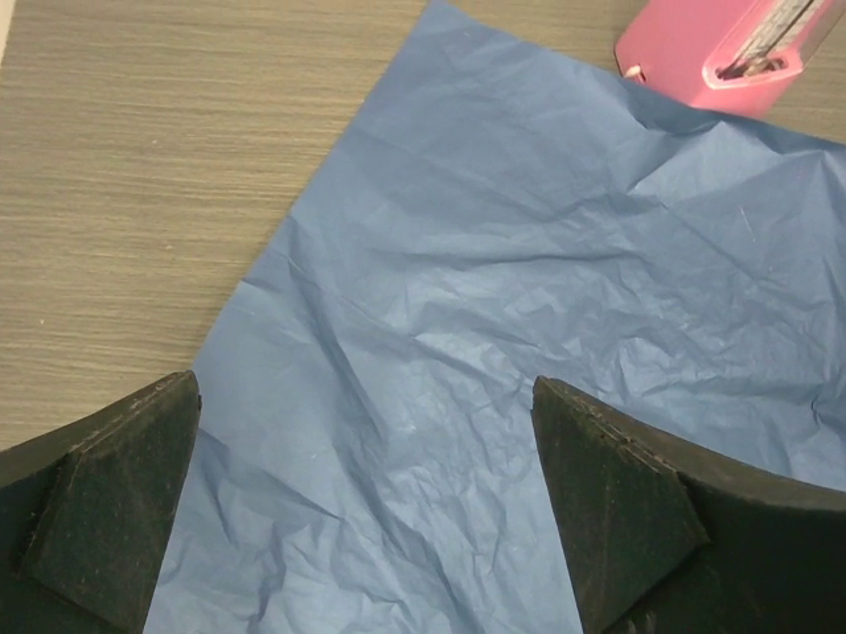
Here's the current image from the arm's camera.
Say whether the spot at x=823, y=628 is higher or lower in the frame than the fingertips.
The spot at x=823, y=628 is lower in the frame.
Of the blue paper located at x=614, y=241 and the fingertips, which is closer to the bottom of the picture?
The fingertips are nearer the bottom of the picture than the blue paper located at x=614, y=241.
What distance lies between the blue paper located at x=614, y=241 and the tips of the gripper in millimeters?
Around 342 millimeters to the blue paper.
